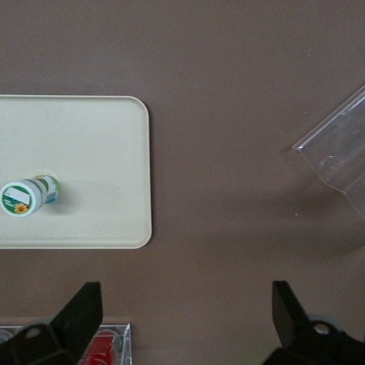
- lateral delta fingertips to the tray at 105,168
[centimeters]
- Left 17.0 centimeters.
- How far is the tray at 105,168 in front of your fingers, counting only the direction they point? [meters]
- Roughly 0.366 meters.
